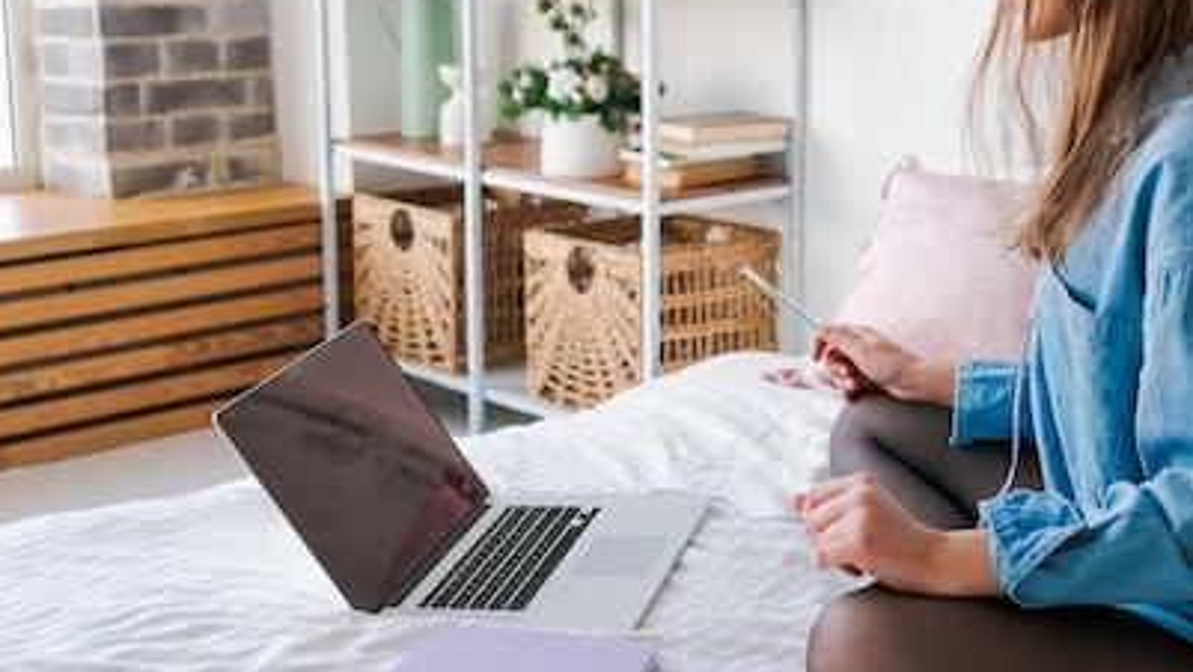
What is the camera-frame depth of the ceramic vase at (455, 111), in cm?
402.7
